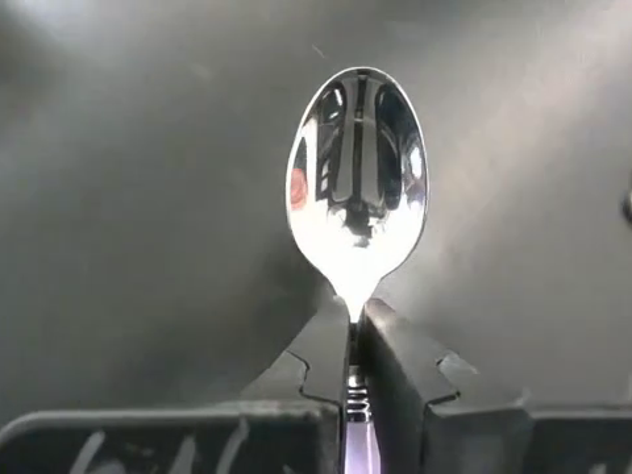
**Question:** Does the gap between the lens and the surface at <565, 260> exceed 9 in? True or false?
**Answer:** false

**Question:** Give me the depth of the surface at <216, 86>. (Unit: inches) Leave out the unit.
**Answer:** 6.0

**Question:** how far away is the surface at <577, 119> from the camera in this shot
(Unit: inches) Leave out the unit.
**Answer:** 6.6

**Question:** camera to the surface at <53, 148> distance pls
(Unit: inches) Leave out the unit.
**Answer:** 5.6

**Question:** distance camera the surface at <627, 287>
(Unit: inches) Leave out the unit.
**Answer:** 6.3

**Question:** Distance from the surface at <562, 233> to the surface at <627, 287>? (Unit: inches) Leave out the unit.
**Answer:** 1.3

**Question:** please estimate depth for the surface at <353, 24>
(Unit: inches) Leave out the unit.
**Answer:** 6.4

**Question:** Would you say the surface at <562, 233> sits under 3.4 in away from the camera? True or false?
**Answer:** false

